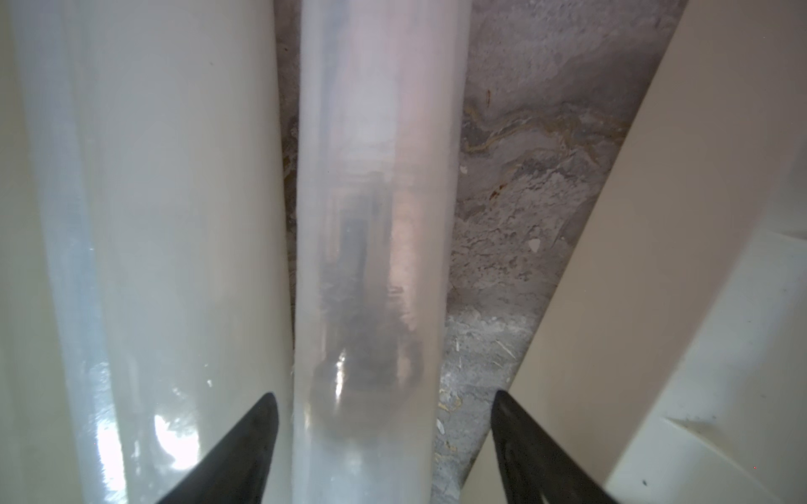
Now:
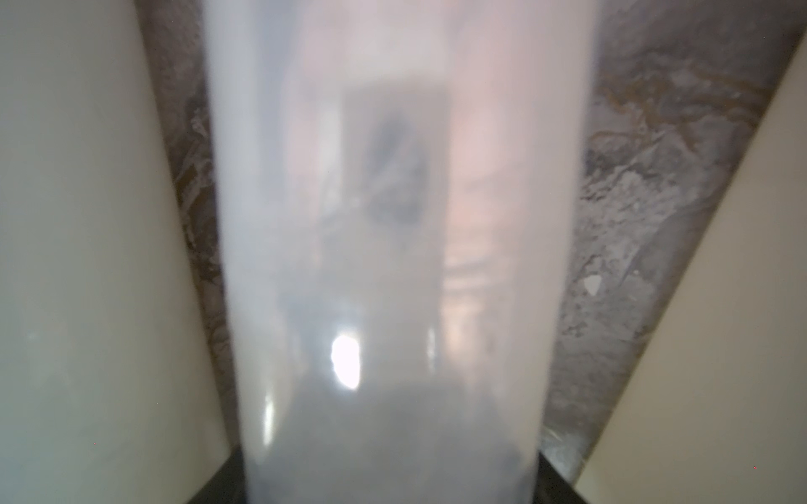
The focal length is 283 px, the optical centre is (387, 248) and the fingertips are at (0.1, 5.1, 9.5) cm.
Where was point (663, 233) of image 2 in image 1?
[579, 213]
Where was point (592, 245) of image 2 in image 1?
[533, 218]
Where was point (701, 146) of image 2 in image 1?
[600, 159]
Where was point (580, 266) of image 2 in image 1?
[526, 232]
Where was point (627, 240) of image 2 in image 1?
[556, 216]
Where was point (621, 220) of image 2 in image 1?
[551, 203]
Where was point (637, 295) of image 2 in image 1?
[564, 254]
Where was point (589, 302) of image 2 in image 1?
[532, 256]
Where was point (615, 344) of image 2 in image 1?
[550, 287]
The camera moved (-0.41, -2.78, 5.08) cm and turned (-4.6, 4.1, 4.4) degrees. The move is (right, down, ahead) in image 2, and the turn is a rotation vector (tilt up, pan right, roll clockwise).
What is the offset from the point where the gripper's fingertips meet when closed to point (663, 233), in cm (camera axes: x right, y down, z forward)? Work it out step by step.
In image 1: (579, 213)
Lens distortion: small
With the camera's turn undone = (579, 213) rotated by (4.6, -4.1, -4.4) degrees = (549, 178)
Parallax in x = 549 − 663 = -114 px
Pixels from centre = 549 − 387 = 162 px
Depth = (focal length × move right − pixels from centre × move ahead) / parallax = (283 × (-0.41) − 162 × 5.08) / (-114) = (-116.03 − 822.96) / (-114) = -938.99 / (-114) = 8.2 cm
Right of the camera = (x − centre x) × depth / focal length = (663 − 387) × 8.2 / 283 = 8.0 cm
Down from the camera = (y − centre y) × depth / focal length = (233 − 248) × 8.2 / 283 = -0.4 cm
From the fingertips = (right, down, depth) − fingertips = (8.0, -0.4, 8.2) − (0.1, 5.1, 9.5) = (7.9, -5.5, -1.3) cm
Between the fingers? no
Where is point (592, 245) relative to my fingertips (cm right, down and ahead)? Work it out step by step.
In image 1: (533, 218)
Lens distortion: small
With the camera's turn undone = (533, 218) rotated by (4.6, -4.1, -4.4) degrees = (506, 186)
Parallax in x = 506 − 592 = -86 px
Pixels from centre = 506 − 387 = 119 px
Depth = (focal length × move right − pixels from centre × move ahead) / parallax = (283 × (-0.41) − 119 × 5.08) / (-86) = (-116.03 − 604.52) / (-86) = -720.55 / (-86) = 8.4 cm
Right of the camera = (x − centre x) × depth / focal length = (592 − 387) × 8.4 / 283 = 6.1 cm
Down from the camera = (y − centre y) × depth / focal length = (245 − 248) × 8.4 / 283 = -0.1 cm
From the fingertips = (right, down, depth) − fingertips = (6.1, -0.1, 8.4) − (0.1, 5.1, 9.5) = (6.0, -5.2, -1.1) cm
Between the fingers? no
